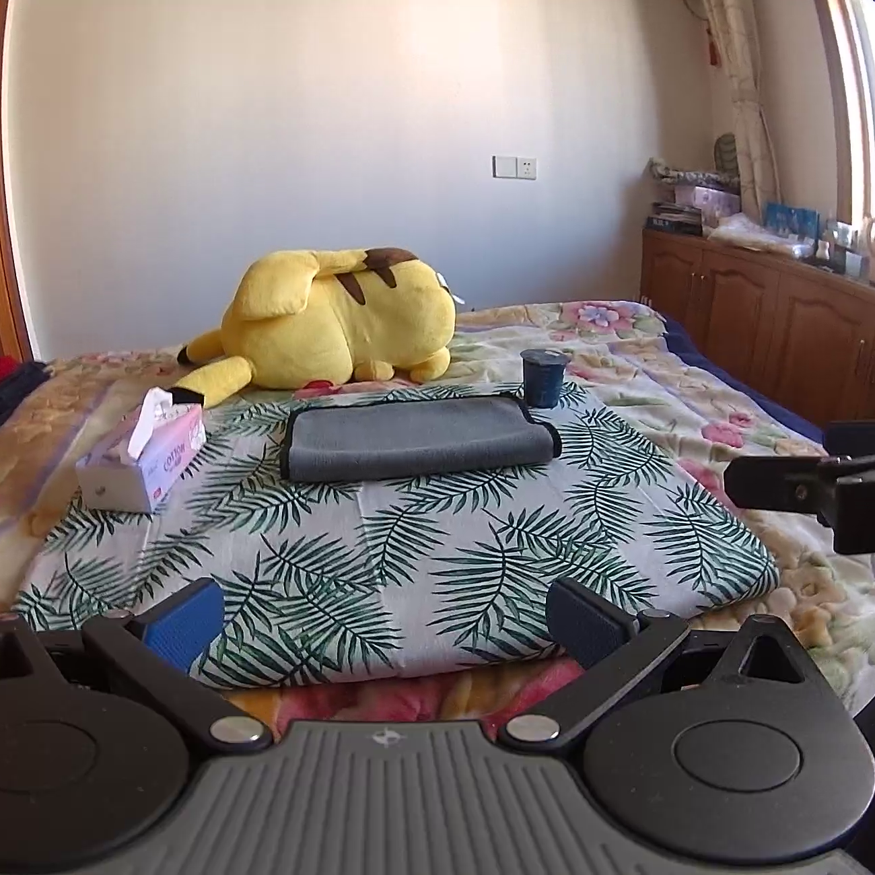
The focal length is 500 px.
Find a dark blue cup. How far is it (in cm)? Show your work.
Pixel: (542, 365)
Opposite edges: (545, 349), (545, 408)
Apparent span = 408 - 349 = 59 px
True span ~ 7.9 cm
Depth = focal length * true span / apparent span = 500 * 7.9 / 59 = 66.9 cm
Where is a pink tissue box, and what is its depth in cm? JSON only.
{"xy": [112, 484], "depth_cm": 43.4}
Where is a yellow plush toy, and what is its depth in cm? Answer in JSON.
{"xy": [363, 314], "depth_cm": 75.7}
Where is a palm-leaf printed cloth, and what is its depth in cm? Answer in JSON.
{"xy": [415, 575], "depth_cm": 37.0}
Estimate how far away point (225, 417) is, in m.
0.642
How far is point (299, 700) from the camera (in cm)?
28.5
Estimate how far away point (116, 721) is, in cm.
5.6
